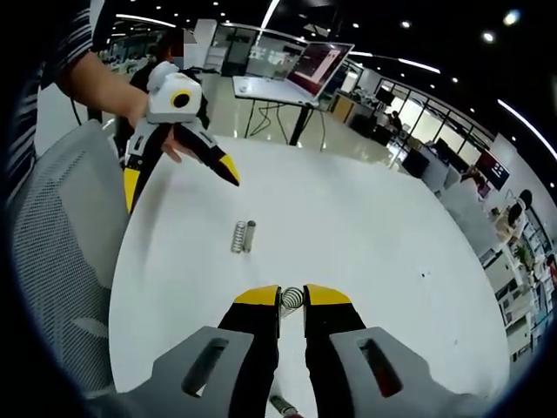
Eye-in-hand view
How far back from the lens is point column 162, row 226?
243 millimeters.
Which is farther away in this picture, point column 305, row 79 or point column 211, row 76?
Point column 211, row 76.
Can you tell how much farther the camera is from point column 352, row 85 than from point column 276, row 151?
3981 millimeters.
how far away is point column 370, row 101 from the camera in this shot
4089 millimeters.
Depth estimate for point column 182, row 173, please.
343 millimeters.
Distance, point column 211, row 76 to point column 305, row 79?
1752 millimeters.
